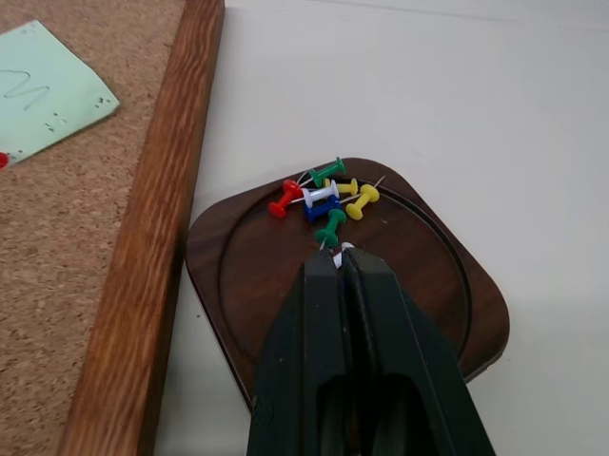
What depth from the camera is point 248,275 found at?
0.394 feet

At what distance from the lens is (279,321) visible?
73 millimetres

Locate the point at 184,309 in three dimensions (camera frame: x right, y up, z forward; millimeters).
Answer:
(-37, -26, 118)

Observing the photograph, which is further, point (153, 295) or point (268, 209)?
point (268, 209)

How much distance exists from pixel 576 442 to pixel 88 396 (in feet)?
0.458

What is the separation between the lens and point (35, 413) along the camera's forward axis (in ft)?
0.299

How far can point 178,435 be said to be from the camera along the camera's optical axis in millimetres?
98

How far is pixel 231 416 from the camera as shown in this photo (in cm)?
10.2

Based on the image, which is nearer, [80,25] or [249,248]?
[249,248]

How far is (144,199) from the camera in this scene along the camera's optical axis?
128mm

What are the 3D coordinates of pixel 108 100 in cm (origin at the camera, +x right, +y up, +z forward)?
(-8.1, 5.4, 15.6)

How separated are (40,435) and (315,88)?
0.175 meters

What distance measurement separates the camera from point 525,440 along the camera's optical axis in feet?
0.358

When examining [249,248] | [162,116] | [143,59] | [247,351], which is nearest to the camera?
[247,351]

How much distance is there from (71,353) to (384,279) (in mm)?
86

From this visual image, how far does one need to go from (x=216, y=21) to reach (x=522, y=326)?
0.200 meters

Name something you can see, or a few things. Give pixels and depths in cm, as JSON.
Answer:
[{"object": "dark brown tray", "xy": [419, 284], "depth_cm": 12.5}]

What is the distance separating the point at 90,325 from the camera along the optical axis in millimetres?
104
